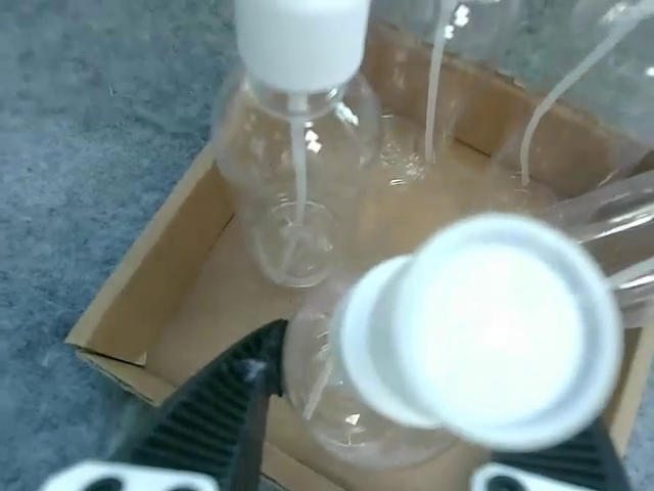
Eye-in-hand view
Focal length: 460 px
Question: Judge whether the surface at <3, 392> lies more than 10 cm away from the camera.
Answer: Yes

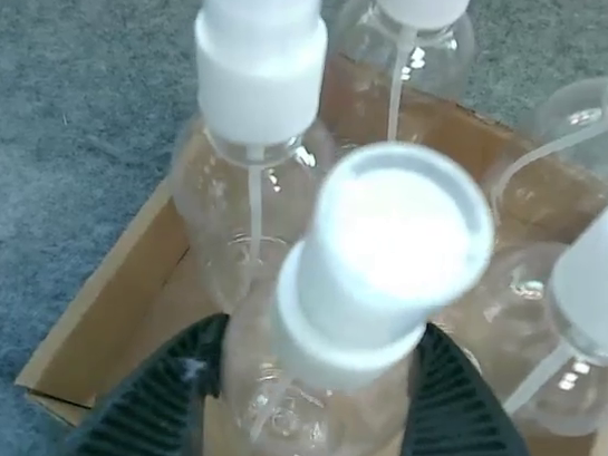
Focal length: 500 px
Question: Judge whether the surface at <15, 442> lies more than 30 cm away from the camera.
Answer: No

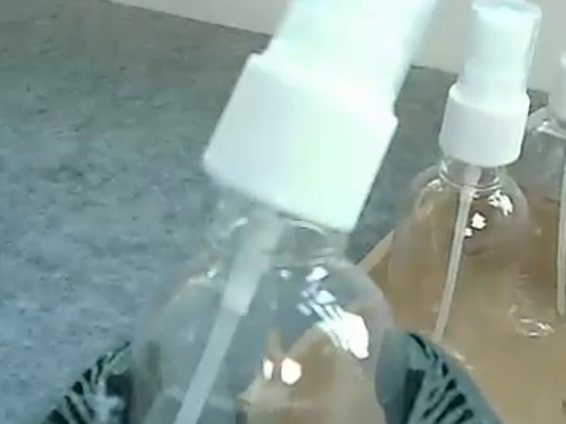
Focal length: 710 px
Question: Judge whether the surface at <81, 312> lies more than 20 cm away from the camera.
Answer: Yes

